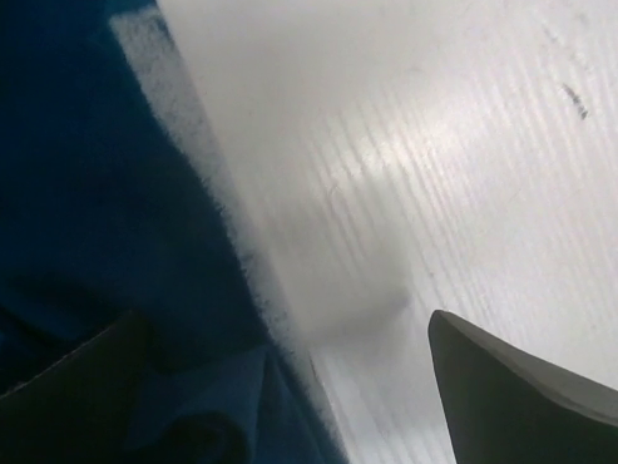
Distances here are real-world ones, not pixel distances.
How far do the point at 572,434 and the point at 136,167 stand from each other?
0.131 metres

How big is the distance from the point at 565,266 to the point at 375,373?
0.078m

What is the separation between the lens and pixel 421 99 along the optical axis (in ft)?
0.546

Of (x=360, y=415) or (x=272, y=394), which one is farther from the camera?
(x=360, y=415)

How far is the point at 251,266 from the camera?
0.538 ft

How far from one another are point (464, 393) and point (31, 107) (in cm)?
14.6

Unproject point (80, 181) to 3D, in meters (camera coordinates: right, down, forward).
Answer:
(-0.068, -0.015, 0.143)

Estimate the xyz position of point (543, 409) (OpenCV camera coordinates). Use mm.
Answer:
(40, 30, 83)

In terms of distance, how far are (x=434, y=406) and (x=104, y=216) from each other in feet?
0.446

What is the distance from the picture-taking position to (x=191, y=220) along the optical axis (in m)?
0.157

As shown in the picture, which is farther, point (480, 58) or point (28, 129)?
point (480, 58)

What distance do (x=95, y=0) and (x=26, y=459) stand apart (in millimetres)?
126

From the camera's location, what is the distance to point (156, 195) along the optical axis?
15.3 cm

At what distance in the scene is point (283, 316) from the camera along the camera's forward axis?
0.557ft

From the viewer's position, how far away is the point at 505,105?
0.168 meters

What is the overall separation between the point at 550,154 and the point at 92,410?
0.161m

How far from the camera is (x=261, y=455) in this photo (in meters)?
0.148

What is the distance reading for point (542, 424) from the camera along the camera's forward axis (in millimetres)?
83

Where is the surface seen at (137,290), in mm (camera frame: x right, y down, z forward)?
(-53, 18, 148)

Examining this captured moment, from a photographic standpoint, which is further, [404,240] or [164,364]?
[404,240]

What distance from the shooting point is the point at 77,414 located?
99 mm
